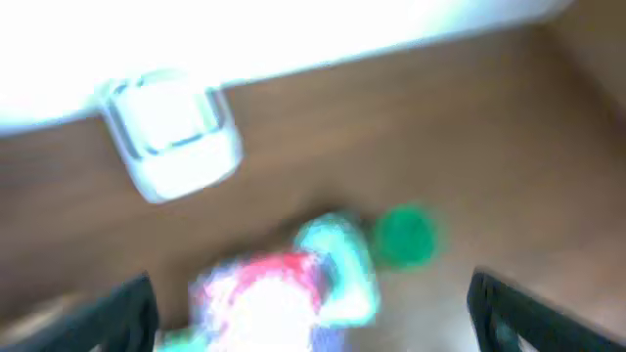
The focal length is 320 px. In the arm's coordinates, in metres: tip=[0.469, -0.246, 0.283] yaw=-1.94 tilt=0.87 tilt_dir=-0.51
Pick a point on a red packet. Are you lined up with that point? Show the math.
Red packet: at (264, 292)
Going straight down, the gripper lands at: (273, 303)
Error right in the image ≈ -0.008 m
Error up in the image ≈ 0.010 m
Image right, in the arm's axes = (cos(yaw), sin(yaw)) = (cos(-1.94), sin(-1.94)) = (-0.361, -0.933)
Image up, in the arm's axes = (-sin(yaw), cos(yaw)) = (0.933, -0.361)
Move = error right × image right + error up × image up = -0.008 × (-0.361, -0.933) + 0.010 × (0.933, -0.361) = (0.012, 0.004) m
Goal = tip + move = (0.469, -0.246) + (0.012, 0.004) = (0.481, -0.242) m
Length of the move = √(0.012² + 0.004²) = 0.013 m
Lined up (within 0.02 m)? 0.013 < 0.02, so yes
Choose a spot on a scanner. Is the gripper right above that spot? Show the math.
Scanner: at (176, 142)
Going straight down, the gripper lands at: (273, 303)
Error right in the image ≈ -0.114 m
Error up in the image ≈ 0.161 m
Image right, in the arm's axes = (cos(yaw), sin(yaw)) = (cos(-1.94), sin(-1.94)) = (-0.361, -0.933)
Image up, in the arm's axes = (-sin(yaw), cos(yaw)) = (0.933, -0.361)
Move = error right × image right + error up × image up = -0.114 × (-0.361, -0.933) + 0.161 × (0.933, -0.361) = (0.191, 0.048) m
Goal = tip + move = (0.469, -0.246) + (0.191, 0.048) = (0.660, -0.198) m
Length of the move = √(0.191² + 0.048²) = 0.197 m
Lined up (within 0.02 m)? 0.197 ≥ 0.02, so no
